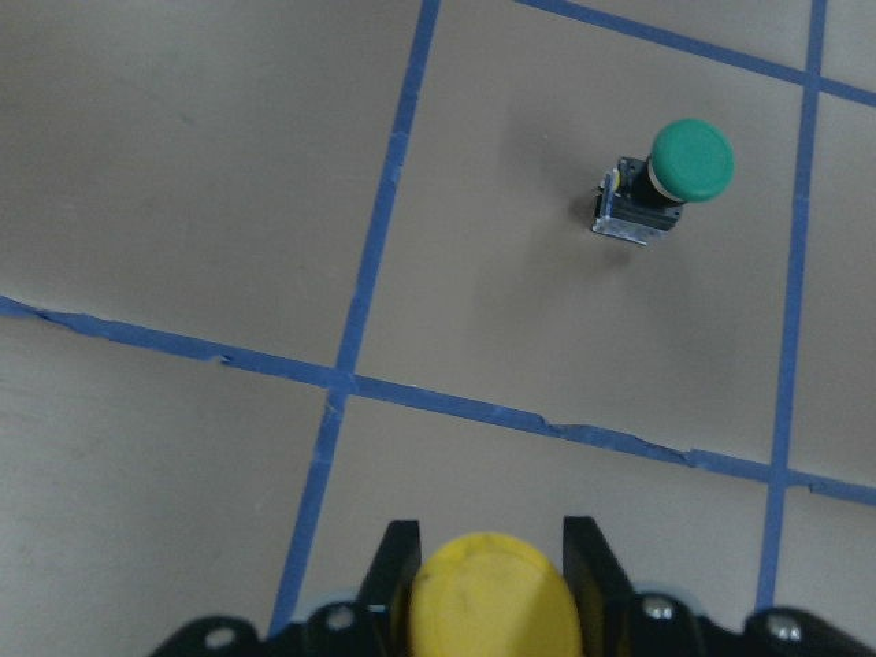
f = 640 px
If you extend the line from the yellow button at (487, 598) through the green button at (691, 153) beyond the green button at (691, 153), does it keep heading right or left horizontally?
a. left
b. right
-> b.
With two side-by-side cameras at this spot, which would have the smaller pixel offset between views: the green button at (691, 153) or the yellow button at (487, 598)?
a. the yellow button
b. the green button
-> b.
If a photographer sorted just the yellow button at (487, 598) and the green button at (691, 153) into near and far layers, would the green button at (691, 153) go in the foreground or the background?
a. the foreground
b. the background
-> b.
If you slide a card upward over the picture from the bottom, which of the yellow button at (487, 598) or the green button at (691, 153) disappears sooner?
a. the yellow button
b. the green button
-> a.
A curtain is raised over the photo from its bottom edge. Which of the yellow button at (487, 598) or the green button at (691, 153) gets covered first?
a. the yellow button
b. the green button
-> a.
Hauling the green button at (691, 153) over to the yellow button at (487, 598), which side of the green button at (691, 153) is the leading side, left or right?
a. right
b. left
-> b.
